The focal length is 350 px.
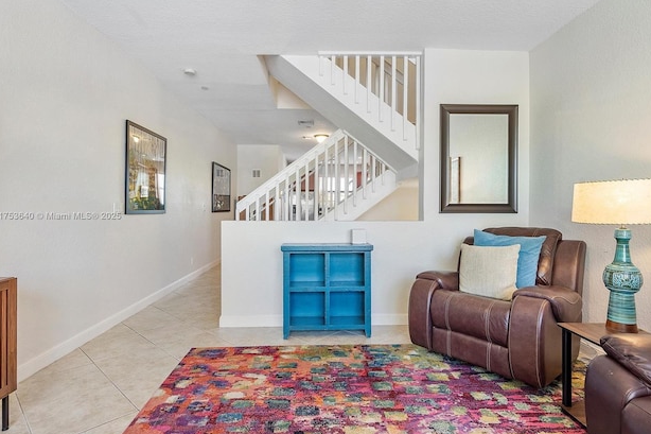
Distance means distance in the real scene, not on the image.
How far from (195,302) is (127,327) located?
2.93ft

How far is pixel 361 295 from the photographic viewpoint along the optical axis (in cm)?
330

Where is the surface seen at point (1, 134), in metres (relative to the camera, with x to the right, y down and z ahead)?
(-1.91, -0.49, 2.05)

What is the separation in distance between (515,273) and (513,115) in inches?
66.1

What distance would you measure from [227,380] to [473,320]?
1588 mm

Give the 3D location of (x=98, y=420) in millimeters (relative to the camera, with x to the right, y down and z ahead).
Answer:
(-1155, 1035, 1767)

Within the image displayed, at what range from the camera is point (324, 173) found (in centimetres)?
389

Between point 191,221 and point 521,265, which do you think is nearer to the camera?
point 521,265

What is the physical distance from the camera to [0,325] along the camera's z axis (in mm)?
1626

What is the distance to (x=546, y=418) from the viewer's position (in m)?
1.77

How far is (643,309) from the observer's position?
217 cm

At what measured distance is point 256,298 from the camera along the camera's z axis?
326 cm

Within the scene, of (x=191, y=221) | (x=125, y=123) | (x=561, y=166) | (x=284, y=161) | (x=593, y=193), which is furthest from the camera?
(x=284, y=161)

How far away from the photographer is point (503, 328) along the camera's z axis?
6.79 ft

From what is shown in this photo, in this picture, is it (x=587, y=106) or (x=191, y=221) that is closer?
(x=587, y=106)

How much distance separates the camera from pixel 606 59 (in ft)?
7.90

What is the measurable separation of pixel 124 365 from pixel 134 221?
1.62 m

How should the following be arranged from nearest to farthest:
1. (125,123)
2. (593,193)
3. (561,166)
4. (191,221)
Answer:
(593,193), (561,166), (125,123), (191,221)

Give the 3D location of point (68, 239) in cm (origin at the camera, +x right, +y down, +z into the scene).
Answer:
(-194, 17, 262)

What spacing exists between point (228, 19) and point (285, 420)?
9.08ft

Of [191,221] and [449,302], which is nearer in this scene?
[449,302]

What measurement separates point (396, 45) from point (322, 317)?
2.62m

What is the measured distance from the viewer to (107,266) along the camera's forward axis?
310 cm
